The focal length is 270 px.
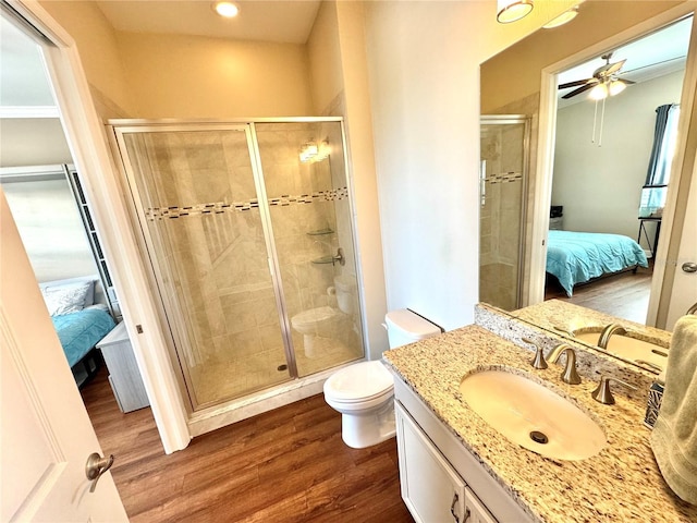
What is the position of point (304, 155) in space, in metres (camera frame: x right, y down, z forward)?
(-0.38, -0.92, 2.35)

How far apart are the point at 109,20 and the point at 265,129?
125 centimetres

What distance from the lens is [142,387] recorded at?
7.31ft

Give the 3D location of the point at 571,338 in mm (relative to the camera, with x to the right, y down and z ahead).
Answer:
(824, 284, 1003)

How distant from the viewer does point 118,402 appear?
2273 mm

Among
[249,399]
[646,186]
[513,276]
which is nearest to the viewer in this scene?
[646,186]

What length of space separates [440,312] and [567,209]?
883 millimetres

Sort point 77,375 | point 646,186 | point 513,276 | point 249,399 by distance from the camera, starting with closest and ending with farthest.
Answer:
point 646,186 → point 513,276 → point 249,399 → point 77,375

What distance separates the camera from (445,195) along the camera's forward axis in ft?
4.74

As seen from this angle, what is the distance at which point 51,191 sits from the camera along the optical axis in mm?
3096

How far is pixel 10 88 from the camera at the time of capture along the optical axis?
84.1 inches

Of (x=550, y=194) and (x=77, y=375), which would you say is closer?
(x=550, y=194)

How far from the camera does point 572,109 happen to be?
2.94ft

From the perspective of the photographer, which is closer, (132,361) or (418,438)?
(418,438)

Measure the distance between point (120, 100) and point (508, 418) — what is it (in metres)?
2.87

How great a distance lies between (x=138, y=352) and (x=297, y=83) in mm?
2536

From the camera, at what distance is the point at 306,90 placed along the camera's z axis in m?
2.60

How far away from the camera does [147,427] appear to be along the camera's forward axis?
2.05 meters

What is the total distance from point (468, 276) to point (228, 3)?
237 cm

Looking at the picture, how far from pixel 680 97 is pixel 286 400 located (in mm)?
2514

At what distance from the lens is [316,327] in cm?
256

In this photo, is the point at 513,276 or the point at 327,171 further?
the point at 327,171

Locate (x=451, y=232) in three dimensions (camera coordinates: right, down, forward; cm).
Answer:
(55, -15, 146)
